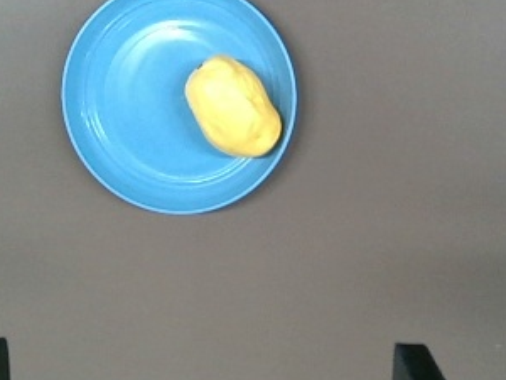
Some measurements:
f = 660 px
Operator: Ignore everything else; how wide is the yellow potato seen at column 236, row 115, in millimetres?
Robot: 58 mm
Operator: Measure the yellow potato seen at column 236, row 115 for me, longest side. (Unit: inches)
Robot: 3.4 in
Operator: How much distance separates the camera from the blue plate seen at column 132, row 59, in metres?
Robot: 0.563 m
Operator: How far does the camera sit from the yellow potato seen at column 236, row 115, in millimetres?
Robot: 521 mm
